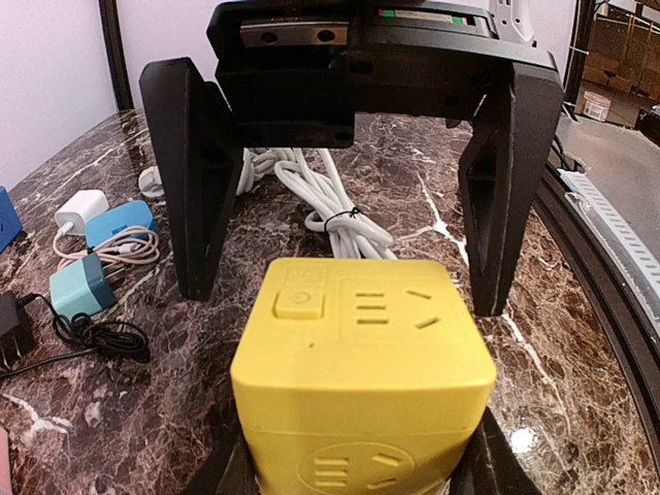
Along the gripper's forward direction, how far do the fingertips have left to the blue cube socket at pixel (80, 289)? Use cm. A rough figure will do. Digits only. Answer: 11
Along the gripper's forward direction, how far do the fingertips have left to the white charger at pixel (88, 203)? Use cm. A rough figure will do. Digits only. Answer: 22
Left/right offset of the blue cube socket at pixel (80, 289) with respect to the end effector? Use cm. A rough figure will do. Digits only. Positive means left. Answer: 17
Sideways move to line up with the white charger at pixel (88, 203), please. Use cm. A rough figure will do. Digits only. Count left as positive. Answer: 23
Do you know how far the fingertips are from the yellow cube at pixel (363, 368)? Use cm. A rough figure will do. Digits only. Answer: 4
